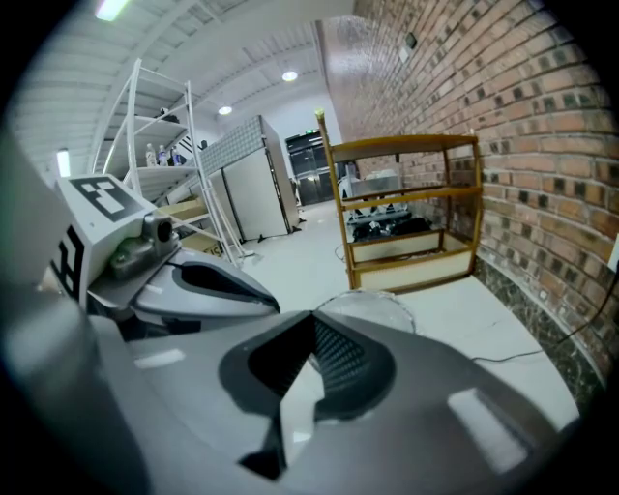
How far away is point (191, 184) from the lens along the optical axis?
2.179 meters

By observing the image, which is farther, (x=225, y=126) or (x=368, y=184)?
(x=225, y=126)

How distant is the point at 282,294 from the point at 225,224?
0.847 metres

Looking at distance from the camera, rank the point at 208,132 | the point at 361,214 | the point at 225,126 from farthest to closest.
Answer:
the point at 225,126 > the point at 208,132 > the point at 361,214

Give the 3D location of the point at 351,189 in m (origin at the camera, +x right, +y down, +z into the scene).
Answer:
(0.369, -0.494, 1.294)

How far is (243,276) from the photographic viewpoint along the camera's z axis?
0.129 meters

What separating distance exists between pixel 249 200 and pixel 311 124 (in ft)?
14.095

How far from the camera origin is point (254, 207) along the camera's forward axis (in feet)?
6.999

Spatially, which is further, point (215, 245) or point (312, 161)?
point (312, 161)

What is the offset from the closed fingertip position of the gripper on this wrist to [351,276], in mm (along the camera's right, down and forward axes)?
(185, 99, 527)

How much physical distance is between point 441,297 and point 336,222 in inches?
70.27

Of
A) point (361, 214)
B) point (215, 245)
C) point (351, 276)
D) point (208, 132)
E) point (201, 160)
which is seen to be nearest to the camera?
point (351, 276)

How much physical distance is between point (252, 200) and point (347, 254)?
1954 mm

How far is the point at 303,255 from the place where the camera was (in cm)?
134.5

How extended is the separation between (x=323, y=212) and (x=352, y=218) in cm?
204.7

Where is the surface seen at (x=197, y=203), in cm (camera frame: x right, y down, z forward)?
(-93.6, -32.4, 100.2)

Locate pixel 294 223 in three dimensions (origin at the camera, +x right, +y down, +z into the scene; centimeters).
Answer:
(-29.0, -32.1, 242.0)

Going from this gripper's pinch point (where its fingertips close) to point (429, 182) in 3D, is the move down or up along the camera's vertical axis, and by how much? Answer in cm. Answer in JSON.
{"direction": "up", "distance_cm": 49.1}

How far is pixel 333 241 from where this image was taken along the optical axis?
1.506m

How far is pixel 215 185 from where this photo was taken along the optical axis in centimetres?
213.2

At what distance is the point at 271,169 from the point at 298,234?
98.9 centimetres

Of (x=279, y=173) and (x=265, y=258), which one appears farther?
(x=279, y=173)

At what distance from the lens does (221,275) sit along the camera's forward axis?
4.57 inches

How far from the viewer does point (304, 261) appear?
3.995ft

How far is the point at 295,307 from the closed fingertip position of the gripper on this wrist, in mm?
683

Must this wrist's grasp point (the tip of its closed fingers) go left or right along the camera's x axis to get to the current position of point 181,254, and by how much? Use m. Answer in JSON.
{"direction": "left", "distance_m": 0.111}

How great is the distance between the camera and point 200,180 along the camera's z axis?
1.012 m
